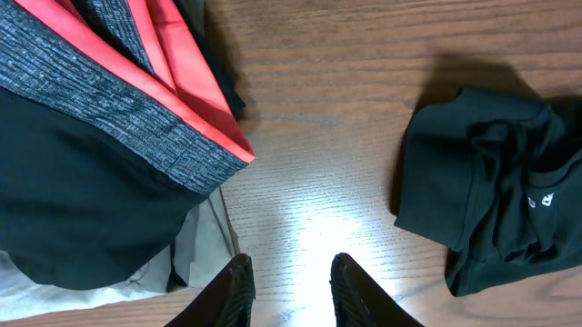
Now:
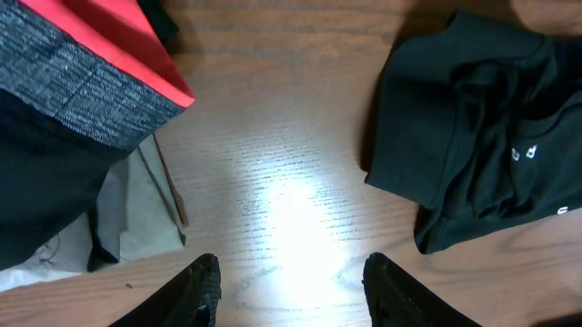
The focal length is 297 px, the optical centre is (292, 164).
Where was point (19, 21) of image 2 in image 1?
[155, 112]
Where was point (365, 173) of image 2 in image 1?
[394, 217]
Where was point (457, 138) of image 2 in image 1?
[476, 187]
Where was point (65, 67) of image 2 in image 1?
[176, 139]
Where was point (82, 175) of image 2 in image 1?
[175, 214]
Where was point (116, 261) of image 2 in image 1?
[186, 285]
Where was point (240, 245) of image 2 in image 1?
[283, 279]
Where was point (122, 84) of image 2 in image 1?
[209, 148]
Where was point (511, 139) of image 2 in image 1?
[526, 188]
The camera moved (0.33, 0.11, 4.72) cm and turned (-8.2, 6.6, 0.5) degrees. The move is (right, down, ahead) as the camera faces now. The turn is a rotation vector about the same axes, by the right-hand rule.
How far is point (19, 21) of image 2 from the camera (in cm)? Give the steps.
In image 1: (155, 112)
Lens distortion: small
With the camera's turn undone = (155, 112) rotated by (8.2, -6.6, -0.5) degrees = (104, 63)
Disparity in x = 104 - 19 = 85 px
Pixels from centre = 104 - 292 = -188 px
Depth = (focal length * move right - pixels from centre * move ahead) / disparity = (297 * 0.33 - (-188) * 4.72) / 85 = (98.01 - (-887.36)) / 85 = 985.37 / 85 = 11.6 cm
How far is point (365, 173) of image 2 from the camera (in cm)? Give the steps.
In image 1: (394, 217)
Lens distortion: small
With the camera's turn undone = (394, 217) rotated by (8.2, -6.6, -0.5) degrees = (356, 172)
Disparity in x = 356 - 365 = -9 px, too small to triangulate
Depth ≈ 26.6 cm
